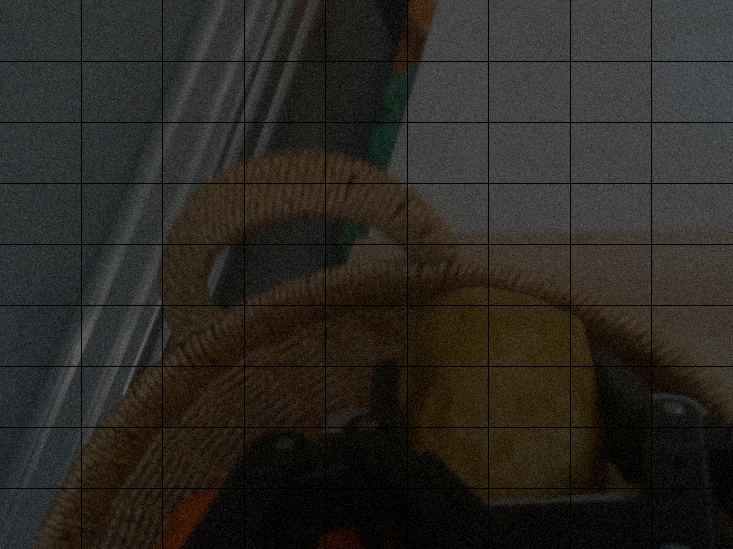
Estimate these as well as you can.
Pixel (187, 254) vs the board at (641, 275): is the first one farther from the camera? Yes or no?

no

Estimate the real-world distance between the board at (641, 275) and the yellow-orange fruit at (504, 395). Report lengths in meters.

0.166 metres

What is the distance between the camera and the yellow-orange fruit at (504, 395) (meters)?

0.150 metres

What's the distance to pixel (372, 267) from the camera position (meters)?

0.243 metres

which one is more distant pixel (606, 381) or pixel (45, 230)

pixel (45, 230)

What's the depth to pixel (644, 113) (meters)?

0.332 metres

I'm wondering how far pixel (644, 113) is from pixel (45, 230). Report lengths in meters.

0.355 metres

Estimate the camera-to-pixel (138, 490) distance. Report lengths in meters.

0.267 metres

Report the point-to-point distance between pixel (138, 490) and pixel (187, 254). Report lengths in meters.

0.102 metres

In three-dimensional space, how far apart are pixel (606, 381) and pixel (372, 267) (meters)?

0.102 metres

